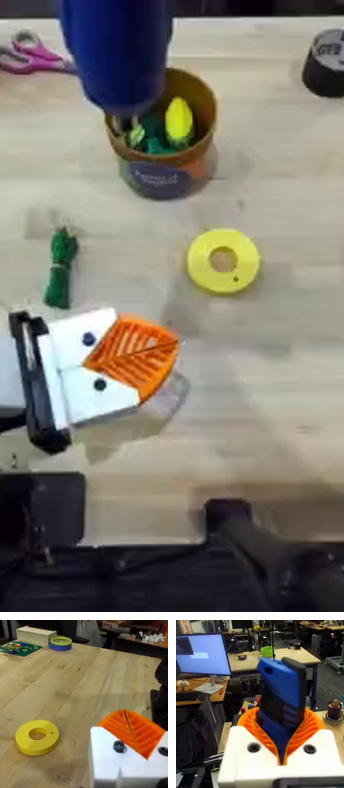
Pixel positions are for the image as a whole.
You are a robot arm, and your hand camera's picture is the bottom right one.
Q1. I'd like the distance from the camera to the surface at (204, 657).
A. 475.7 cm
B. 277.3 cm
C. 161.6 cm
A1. C

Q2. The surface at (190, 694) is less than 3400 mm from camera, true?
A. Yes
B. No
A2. A

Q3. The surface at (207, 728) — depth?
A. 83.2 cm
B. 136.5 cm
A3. A

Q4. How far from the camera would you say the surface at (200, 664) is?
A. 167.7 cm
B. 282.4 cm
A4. A

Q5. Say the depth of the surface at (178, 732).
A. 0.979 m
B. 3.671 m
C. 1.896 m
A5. A

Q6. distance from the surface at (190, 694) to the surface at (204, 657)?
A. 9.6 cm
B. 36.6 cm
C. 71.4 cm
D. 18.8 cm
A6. B

